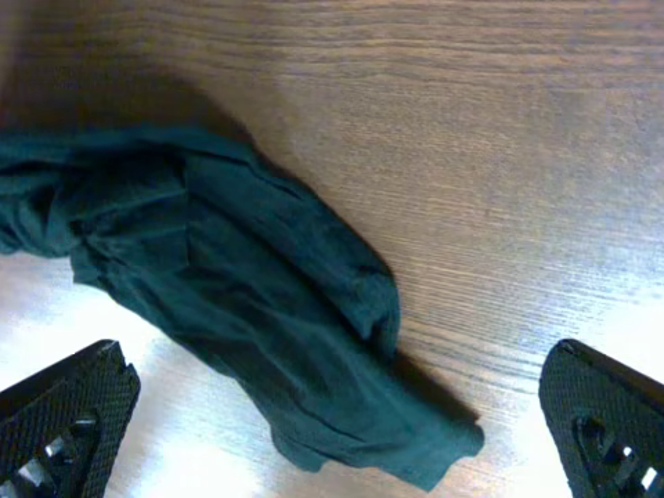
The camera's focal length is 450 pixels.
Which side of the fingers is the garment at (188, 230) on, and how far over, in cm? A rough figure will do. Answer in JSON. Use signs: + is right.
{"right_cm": -10}
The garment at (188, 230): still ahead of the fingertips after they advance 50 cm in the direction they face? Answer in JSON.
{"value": false}
